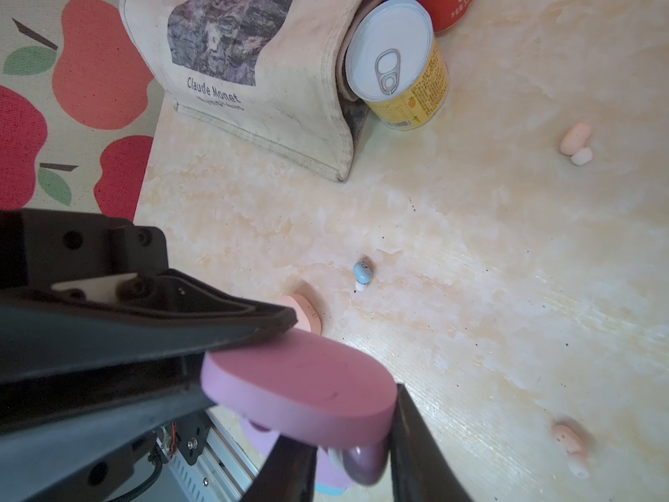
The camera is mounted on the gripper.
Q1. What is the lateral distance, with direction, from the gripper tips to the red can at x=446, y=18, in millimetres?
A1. right by 82 millimetres

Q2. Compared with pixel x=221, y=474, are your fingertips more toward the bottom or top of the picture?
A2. top

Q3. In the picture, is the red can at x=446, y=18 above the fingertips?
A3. yes

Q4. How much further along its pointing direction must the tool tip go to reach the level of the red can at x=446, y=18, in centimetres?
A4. around 24.0 centimetres

